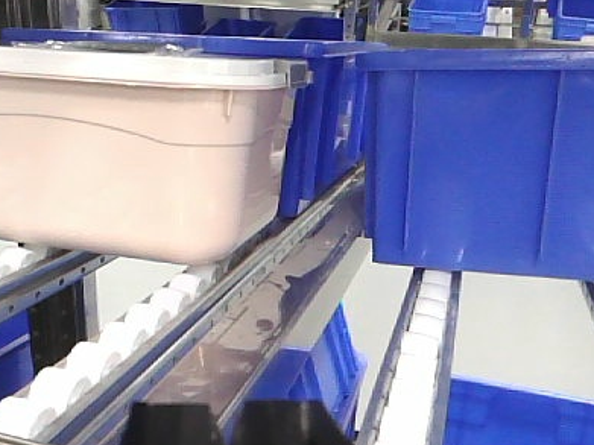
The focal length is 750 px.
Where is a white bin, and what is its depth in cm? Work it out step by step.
Pixel: (148, 155)
Opposite edges: (81, 247), (93, 50)
Size in pixels = √((93 − 81)² + (247 − 50)²) = 197 px
Real size ≈ 14.9 cm
Distance from the camera = focal length × real size ÷ size in pixels = 750 × 14.9 ÷ 197 = 56.7 cm
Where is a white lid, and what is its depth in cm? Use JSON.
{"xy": [29, 61], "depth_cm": 52.3}
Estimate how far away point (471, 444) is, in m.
1.30
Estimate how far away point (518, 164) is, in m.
0.56
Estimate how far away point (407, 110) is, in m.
0.58
